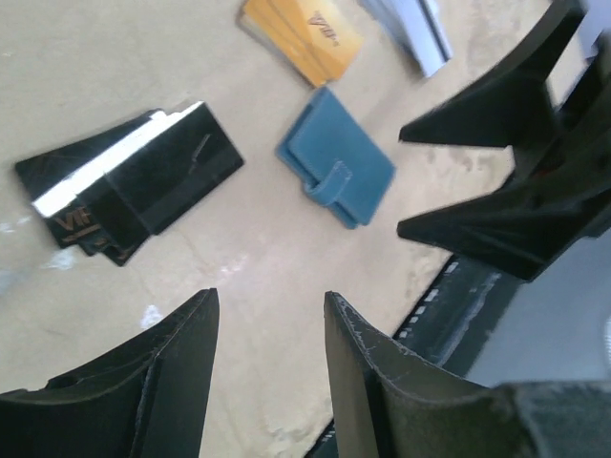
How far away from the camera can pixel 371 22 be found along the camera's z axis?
40.0cm

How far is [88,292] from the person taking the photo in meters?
0.248

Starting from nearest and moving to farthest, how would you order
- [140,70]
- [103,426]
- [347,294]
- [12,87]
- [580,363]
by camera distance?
[103,426] → [12,87] → [140,70] → [347,294] → [580,363]

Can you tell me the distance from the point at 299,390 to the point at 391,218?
18.6cm

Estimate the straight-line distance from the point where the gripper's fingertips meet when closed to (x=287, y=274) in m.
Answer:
0.189

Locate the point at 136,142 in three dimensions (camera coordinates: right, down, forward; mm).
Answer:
(-107, -55, 256)

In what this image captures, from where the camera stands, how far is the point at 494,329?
1.647 ft

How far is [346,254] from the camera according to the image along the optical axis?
14.74 inches

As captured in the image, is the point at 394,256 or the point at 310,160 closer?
the point at 310,160

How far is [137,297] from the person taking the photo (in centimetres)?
26.5

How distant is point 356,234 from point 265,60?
0.556 feet

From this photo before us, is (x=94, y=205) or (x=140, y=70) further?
(x=140, y=70)

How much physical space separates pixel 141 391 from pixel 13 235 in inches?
8.30

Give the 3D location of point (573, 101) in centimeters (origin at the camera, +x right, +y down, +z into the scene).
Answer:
(15.2, -7.2, 23.6)

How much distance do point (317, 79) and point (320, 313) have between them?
0.199 meters

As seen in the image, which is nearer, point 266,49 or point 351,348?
point 351,348

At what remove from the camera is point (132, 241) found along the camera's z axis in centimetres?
25.3

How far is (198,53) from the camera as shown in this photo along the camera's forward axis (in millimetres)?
294

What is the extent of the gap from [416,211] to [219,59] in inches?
9.76

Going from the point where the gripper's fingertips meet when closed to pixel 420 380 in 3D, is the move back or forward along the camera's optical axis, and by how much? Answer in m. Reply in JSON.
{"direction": "back", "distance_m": 0.075}

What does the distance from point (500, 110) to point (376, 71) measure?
168mm

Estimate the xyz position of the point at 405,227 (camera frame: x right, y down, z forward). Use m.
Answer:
(0.059, -0.001, 0.246)

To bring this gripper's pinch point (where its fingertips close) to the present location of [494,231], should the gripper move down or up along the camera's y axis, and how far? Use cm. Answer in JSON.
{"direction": "up", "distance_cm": 2.4}

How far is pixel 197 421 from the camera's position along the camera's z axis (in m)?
0.107

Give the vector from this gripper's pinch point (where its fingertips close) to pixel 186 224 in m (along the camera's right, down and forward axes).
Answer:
(-0.071, -0.029, 0.139)

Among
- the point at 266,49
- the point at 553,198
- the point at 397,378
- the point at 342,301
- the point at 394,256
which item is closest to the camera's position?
the point at 397,378

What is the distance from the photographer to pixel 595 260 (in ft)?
2.249
